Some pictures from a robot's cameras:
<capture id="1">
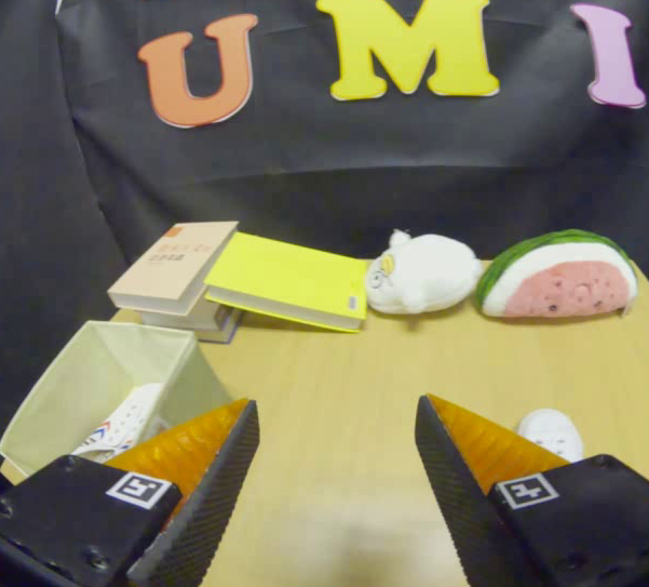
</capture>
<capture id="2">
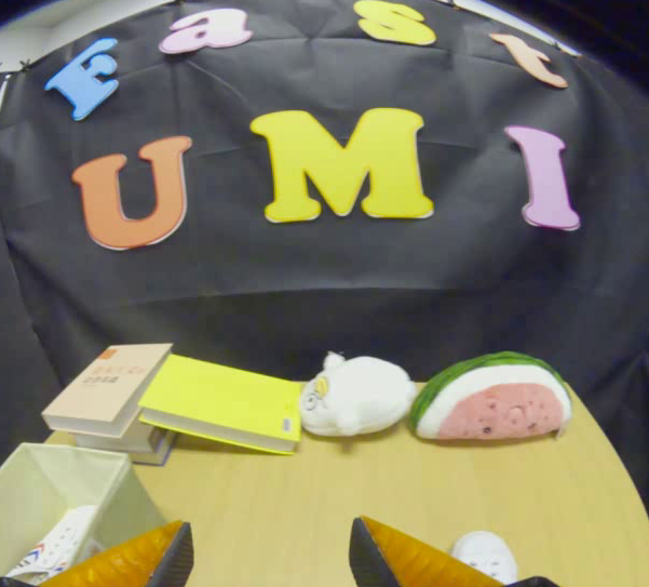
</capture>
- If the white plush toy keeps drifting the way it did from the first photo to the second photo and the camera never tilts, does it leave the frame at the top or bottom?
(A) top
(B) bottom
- (B) bottom
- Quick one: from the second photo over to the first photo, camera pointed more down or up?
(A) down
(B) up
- (A) down
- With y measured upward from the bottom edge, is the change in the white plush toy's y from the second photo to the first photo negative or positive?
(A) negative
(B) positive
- (B) positive
